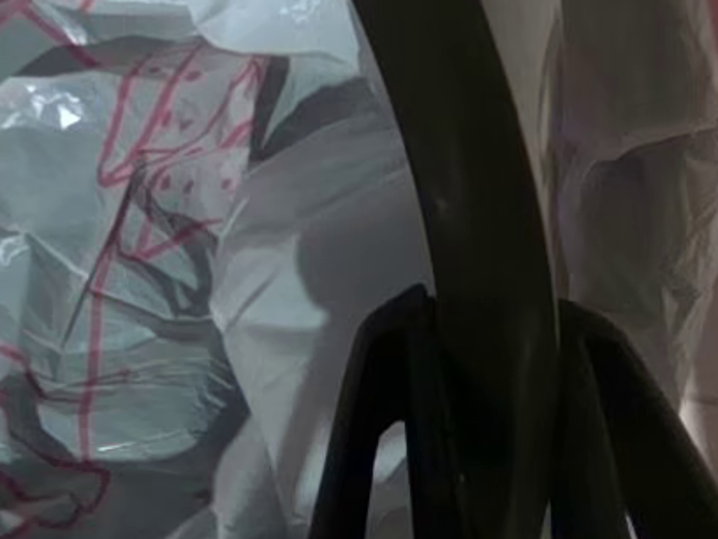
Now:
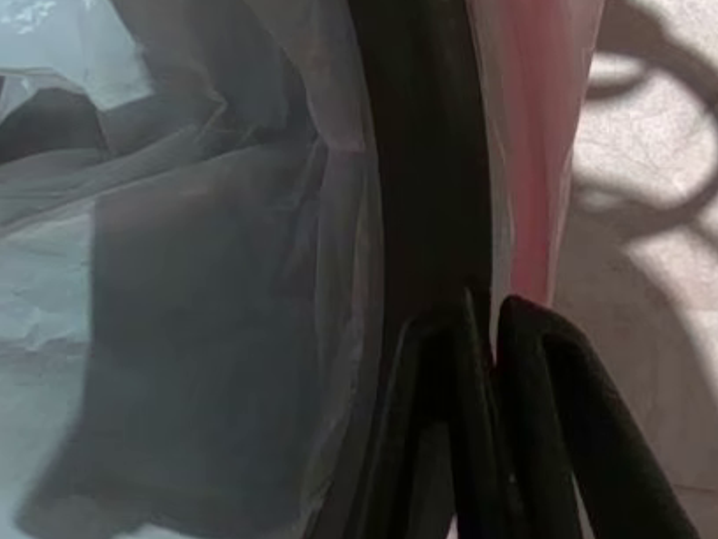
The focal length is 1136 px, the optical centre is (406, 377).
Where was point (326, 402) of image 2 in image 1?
hidden
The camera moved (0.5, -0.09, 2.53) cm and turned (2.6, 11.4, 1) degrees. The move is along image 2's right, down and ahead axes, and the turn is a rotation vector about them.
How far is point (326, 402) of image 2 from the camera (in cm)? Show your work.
In image 1: hidden, so can't triangulate
Depth by eye ≈ 15.1 cm
